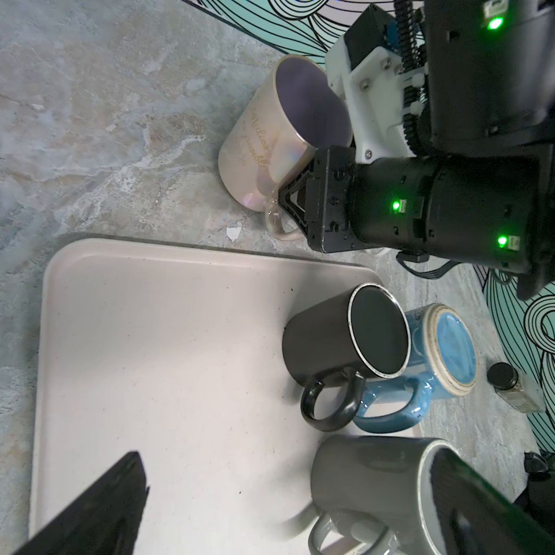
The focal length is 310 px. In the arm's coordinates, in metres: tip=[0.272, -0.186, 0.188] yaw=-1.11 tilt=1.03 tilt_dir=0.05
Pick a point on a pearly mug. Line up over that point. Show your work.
Pearly mug: pixel (271, 144)
Going straight down, the gripper lands at: (153, 446)
Offset right in the picture ≈ 0.038 m
Offset up in the picture ≈ 0.220 m
Picture right, in the arm's axes = (cos(yaw), sin(yaw)) = (cos(-1.11), sin(-1.11)) = (0.445, -0.896)
Picture up, in the arm's axes = (-sin(yaw), cos(yaw)) = (0.896, 0.445)
Move = offset right × picture right + offset up × picture up = 0.038 × (0.445, -0.896) + 0.220 × (0.896, 0.445) = (0.214, 0.064) m
Target = tip + move = (0.272, -0.186) + (0.214, 0.064) = (0.486, -0.122) m
Length of the move = √(0.214² + 0.064²) = 0.223 m
Lined up already (within 0.02 m)? 0.223 ≥ 0.02, so no
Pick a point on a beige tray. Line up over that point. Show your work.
Beige tray: pixel (162, 336)
Going straight down, the gripper lands at: (153, 446)
Offset right in the picture ≈ -0.006 m (measured parallel to the ground, though from here the point appears right of the landing spot)
Offset up in the picture ≈ 0.077 m
Picture right, in the arm's axes = (cos(yaw), sin(yaw)) = (cos(-1.11), sin(-1.11)) = (0.445, -0.896)
Picture up, in the arm's axes = (-sin(yaw), cos(yaw)) = (0.896, 0.445)
Move = offset right × picture right + offset up × picture up = -0.006 × (0.445, -0.896) + 0.077 × (0.896, 0.445) = (0.066, 0.040) m
Target = tip + move = (0.272, -0.186) + (0.066, 0.040) = (0.338, -0.146) m
Length of the move = √(0.066² + 0.040²) = 0.077 m
Lined up already (within 0.02 m)? 0.077 ≥ 0.02, so no
